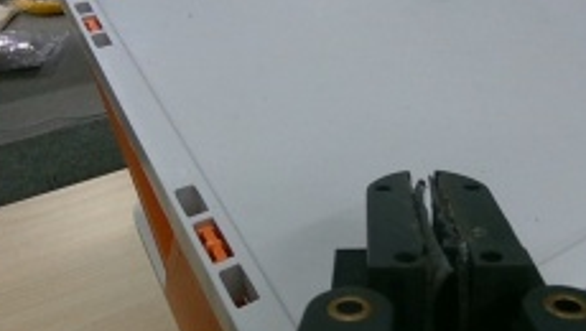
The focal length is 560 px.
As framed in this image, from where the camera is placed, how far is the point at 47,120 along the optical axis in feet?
5.132

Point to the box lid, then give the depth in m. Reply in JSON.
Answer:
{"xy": [477, 42], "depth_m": 0.180}

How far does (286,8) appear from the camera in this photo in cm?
20.3

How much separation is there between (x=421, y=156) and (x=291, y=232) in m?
0.041

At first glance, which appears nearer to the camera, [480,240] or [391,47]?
[480,240]

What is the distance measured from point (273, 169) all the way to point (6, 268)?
26.7 centimetres

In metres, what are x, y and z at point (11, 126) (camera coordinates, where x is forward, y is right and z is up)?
(1.552, -0.714, 0.100)

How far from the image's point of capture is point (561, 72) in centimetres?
16.3

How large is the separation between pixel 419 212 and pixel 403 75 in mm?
86

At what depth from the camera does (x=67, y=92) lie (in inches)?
65.64

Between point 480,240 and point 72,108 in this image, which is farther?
point 72,108

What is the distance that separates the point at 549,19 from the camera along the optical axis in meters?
0.190

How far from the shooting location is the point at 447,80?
0.163m

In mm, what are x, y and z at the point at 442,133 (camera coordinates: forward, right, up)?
(143, 40, 8)

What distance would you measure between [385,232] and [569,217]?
0.195 feet

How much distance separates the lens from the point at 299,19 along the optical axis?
0.642 ft

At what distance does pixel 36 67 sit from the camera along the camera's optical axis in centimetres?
177.9
